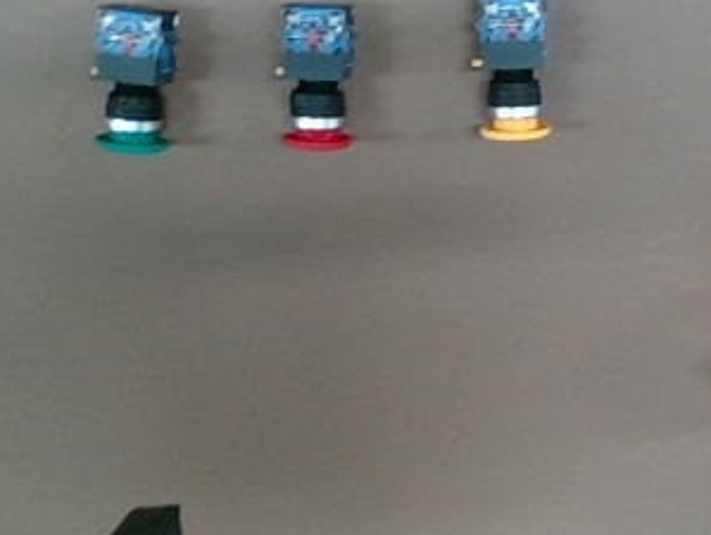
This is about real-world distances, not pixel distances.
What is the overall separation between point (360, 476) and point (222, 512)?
9.6 cm

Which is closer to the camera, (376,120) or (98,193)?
(376,120)

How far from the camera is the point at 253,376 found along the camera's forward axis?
1.953ft

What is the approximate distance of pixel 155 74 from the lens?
0.507 meters

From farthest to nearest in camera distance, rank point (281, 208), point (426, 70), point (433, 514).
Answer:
point (433, 514), point (281, 208), point (426, 70)

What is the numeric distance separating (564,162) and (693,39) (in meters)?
0.099

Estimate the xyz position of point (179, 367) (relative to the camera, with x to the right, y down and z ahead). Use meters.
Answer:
(-0.105, 0.060, 0.602)

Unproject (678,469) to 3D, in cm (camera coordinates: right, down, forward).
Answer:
(20.4, 12.9, 56.9)

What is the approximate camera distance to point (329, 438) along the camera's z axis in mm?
603

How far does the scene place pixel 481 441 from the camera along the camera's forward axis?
585mm

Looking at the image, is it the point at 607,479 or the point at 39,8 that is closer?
the point at 39,8

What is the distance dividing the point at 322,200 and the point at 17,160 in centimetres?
17.8

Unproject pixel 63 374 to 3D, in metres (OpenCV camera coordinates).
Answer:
(-0.178, 0.065, 0.618)

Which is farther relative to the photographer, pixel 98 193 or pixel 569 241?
pixel 98 193

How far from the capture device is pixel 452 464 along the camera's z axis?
59.5 cm

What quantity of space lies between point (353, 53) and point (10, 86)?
7.85 inches

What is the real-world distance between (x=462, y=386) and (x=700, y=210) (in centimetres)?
18.1

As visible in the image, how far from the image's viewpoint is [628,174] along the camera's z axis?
1.660 feet

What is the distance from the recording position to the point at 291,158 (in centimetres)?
53.9

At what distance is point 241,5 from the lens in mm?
512

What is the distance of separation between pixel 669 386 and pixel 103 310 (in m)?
0.348

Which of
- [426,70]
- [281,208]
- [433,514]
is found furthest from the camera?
[433,514]

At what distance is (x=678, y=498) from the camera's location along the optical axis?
576mm
